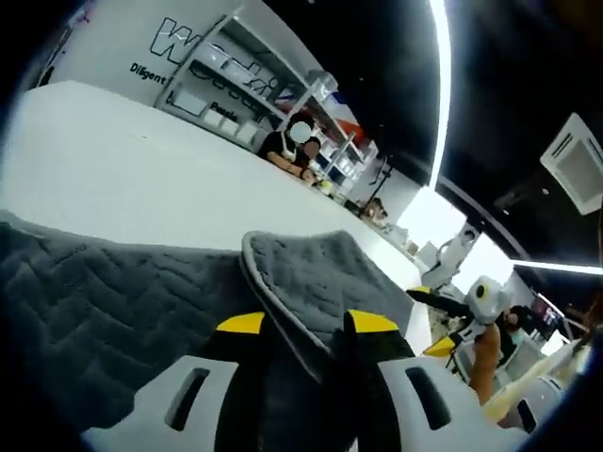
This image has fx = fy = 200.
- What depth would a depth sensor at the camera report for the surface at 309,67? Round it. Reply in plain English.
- The surface at 309,67 appears at a camera distance of 2.5 m.
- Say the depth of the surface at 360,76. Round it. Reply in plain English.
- The distance from the camera to the surface at 360,76 is 2.6 m.
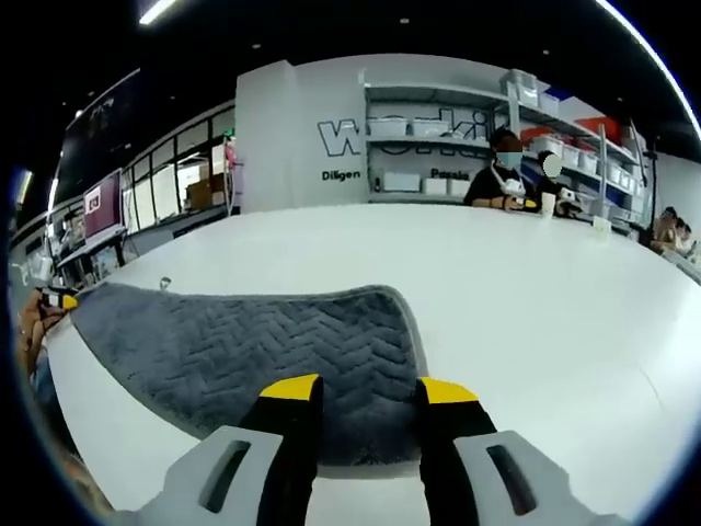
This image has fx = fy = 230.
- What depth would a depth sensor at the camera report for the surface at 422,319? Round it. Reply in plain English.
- The surface at 422,319 appears at a camera distance of 0.2 m.
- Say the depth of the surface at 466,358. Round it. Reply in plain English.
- The distance from the camera to the surface at 466,358 is 0.2 m.
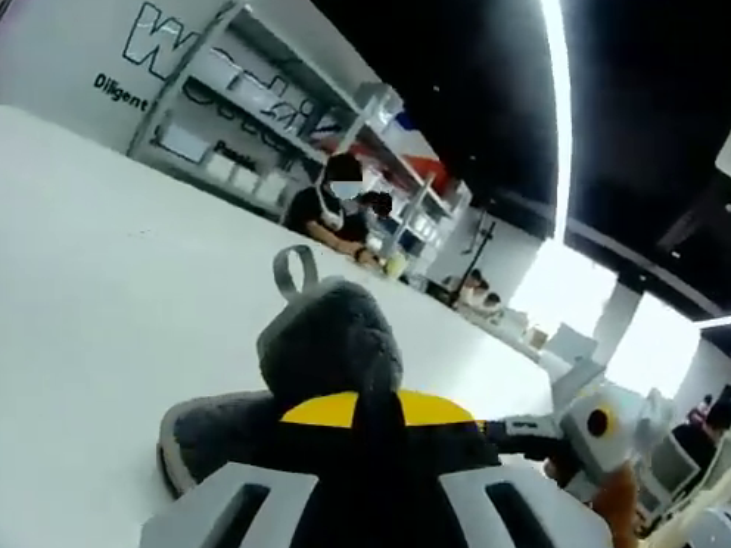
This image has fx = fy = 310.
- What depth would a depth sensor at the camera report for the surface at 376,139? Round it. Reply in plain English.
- The surface at 376,139 appears at a camera distance of 2.9 m.
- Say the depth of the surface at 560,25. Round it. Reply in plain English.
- The distance from the camera to the surface at 560,25 is 1.1 m.
